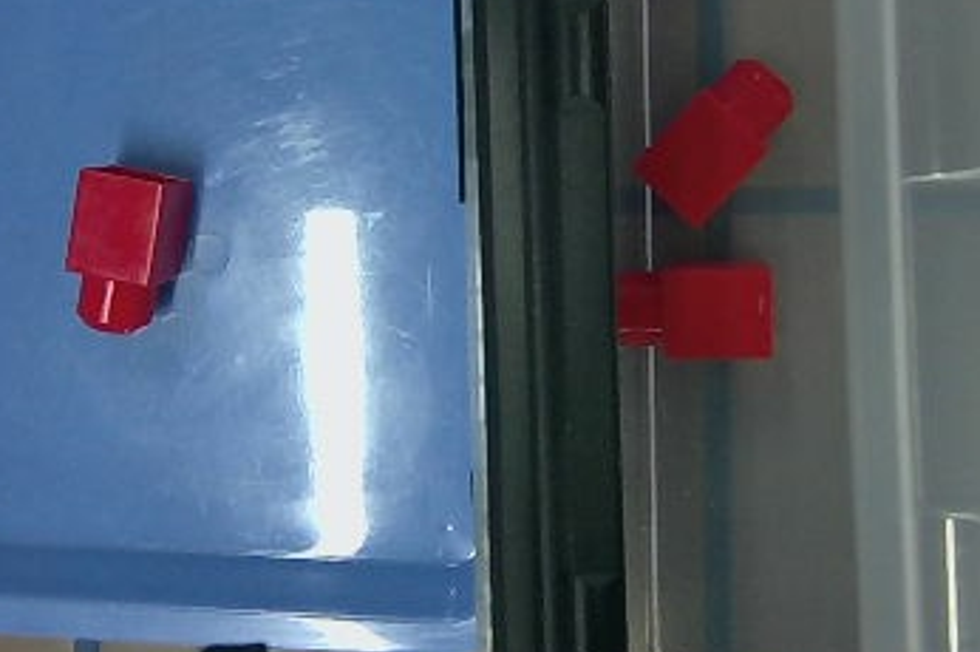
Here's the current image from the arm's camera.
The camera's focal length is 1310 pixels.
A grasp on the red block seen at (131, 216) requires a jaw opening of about four centimetres.
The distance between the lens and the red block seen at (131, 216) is forty-six centimetres.
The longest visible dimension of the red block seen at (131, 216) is six centimetres.
